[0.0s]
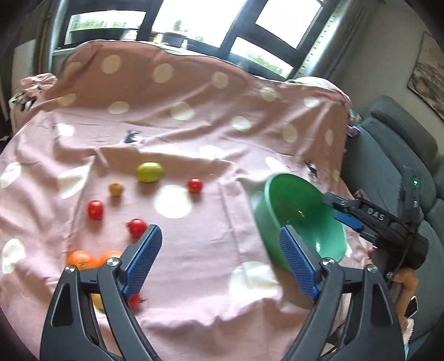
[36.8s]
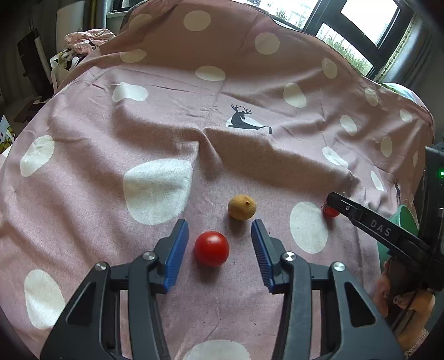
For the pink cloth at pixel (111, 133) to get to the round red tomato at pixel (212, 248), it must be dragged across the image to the right.
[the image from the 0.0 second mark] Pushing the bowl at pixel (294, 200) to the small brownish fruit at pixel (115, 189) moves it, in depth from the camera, closer
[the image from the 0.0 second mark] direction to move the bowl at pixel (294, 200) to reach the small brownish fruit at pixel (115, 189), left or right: left
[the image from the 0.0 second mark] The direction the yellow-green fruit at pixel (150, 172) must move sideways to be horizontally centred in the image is right.
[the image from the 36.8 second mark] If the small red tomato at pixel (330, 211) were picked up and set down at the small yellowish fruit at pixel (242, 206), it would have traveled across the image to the left.
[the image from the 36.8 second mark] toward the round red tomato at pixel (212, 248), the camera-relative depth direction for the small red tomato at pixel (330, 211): closer
